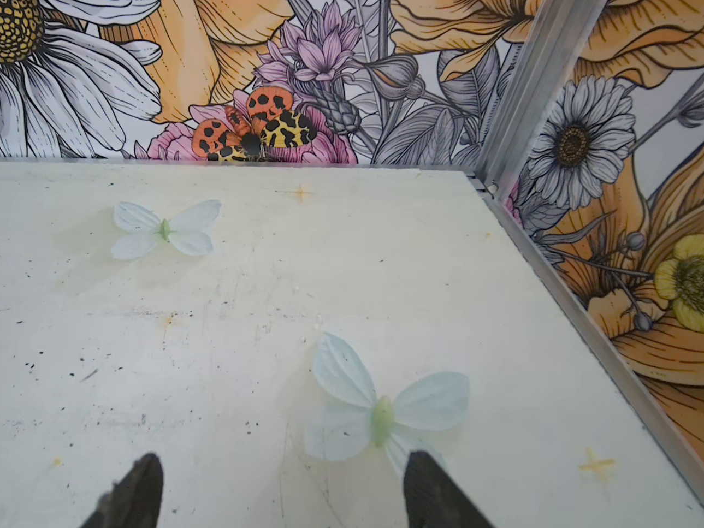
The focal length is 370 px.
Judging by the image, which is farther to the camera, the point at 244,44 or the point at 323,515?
the point at 244,44

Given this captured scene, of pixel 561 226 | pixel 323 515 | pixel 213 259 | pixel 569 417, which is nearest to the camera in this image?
pixel 323 515

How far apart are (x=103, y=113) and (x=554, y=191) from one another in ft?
1.684

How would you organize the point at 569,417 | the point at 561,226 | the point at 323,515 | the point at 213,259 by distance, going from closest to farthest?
1. the point at 323,515
2. the point at 569,417
3. the point at 213,259
4. the point at 561,226

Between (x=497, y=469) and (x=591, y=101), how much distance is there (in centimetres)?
33.7

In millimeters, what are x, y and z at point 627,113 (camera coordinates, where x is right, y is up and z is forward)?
(231, 123, 364)

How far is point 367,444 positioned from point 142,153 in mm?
404

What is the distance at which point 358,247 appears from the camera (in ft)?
1.112

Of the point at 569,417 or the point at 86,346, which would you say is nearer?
the point at 86,346

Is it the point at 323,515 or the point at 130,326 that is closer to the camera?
the point at 323,515

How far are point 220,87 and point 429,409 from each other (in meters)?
0.364

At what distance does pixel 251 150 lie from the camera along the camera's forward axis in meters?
0.445

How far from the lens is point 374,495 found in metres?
0.203

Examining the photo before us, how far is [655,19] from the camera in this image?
1.117 ft

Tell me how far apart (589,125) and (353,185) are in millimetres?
229

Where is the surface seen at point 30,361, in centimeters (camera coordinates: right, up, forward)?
(-21.1, -6.0, 20.8)

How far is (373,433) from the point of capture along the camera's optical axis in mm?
226

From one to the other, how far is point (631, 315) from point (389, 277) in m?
0.212

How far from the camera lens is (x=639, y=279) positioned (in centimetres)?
35.8

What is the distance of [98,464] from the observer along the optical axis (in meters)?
0.180

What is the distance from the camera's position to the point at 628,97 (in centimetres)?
36.2

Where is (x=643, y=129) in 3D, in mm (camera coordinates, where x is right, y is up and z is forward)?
(235, 106, 352)

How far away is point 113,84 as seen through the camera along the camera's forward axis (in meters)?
0.363
